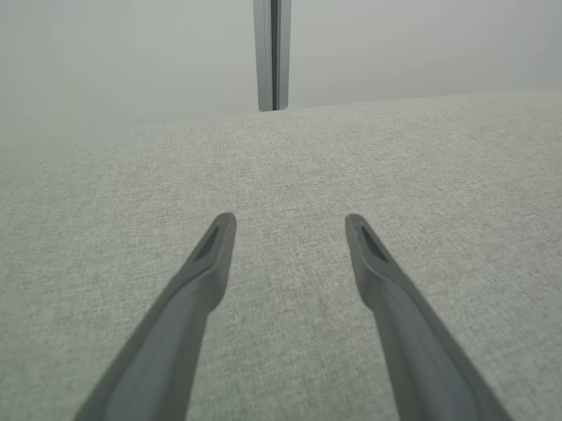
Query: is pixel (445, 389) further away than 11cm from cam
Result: No
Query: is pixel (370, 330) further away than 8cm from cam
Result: Yes
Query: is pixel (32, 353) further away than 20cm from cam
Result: No
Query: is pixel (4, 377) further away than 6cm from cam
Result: Yes
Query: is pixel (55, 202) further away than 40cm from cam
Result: No
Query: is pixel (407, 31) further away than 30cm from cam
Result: Yes
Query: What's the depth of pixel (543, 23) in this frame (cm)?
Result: 58.1cm
